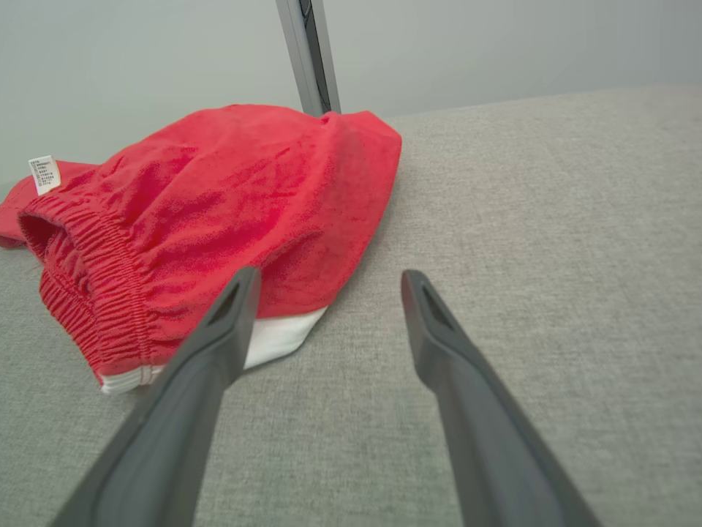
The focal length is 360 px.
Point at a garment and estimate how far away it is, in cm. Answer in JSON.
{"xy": [253, 187], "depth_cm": 16.1}
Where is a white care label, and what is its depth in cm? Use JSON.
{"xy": [45, 170], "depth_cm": 27.6}
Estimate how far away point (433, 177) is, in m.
0.25
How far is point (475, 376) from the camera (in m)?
0.07
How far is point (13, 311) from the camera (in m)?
0.23
